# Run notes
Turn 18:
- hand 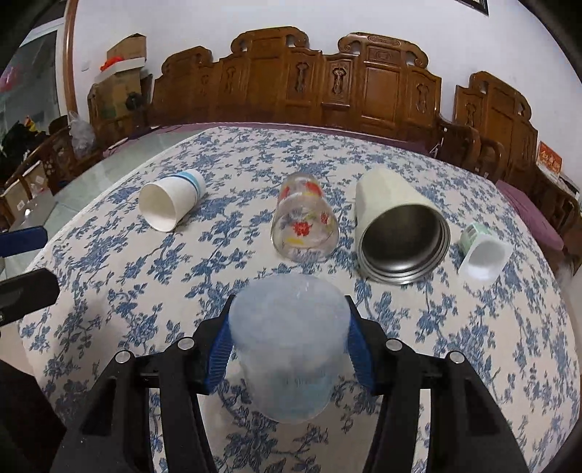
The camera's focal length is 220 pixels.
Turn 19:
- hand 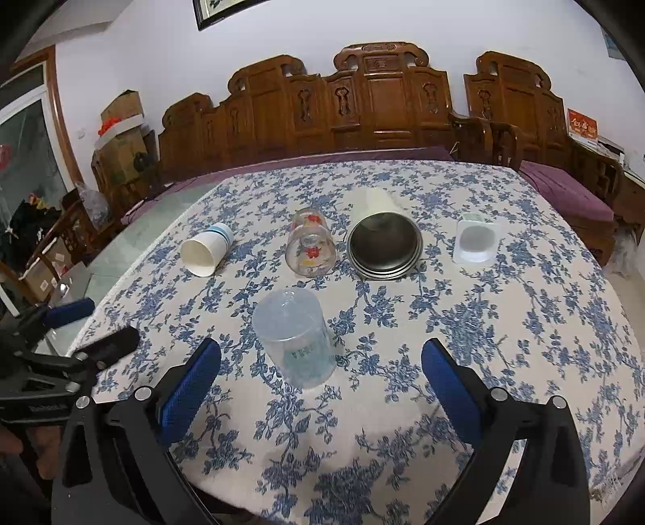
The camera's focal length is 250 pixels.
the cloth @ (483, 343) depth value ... 8 inches
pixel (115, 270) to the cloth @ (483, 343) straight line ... 31 inches
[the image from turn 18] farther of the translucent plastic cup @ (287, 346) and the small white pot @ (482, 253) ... The small white pot
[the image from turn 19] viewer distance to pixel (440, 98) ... 38 inches
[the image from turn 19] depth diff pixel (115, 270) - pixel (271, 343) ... 13 inches
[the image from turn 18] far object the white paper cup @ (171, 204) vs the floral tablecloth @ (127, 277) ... The white paper cup
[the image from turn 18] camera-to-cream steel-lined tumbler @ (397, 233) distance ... 8 inches
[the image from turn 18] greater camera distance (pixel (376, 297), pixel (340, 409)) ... Pixel (376, 297)
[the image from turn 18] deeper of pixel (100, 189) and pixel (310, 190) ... Pixel (100, 189)
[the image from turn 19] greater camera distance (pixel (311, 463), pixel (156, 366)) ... Pixel (156, 366)
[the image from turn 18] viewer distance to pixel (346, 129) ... 44 inches
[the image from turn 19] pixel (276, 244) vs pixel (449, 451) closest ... Pixel (449, 451)
